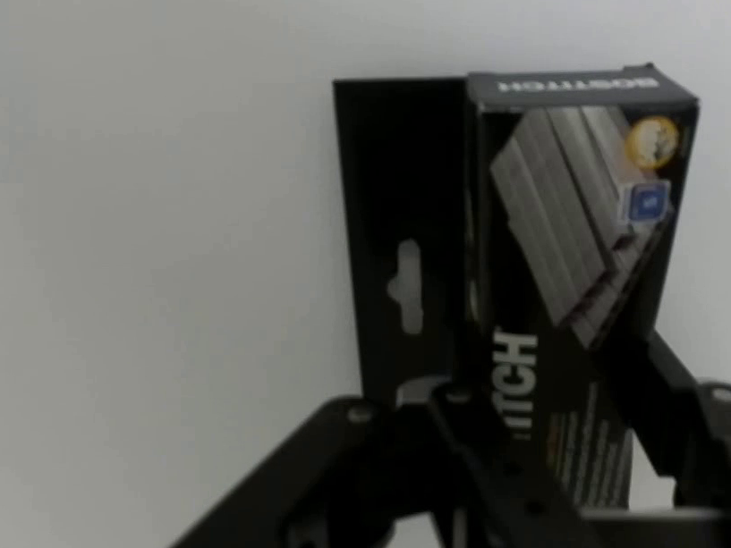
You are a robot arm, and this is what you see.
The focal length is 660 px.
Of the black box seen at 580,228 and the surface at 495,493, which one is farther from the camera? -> The black box seen at 580,228
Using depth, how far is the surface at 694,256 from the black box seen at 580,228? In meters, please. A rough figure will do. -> 0.06 meters
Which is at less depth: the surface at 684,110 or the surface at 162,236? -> The surface at 684,110
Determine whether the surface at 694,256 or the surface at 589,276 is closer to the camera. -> The surface at 589,276
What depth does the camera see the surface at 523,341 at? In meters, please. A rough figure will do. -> 0.14 meters
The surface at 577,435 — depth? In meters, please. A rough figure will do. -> 0.15 meters
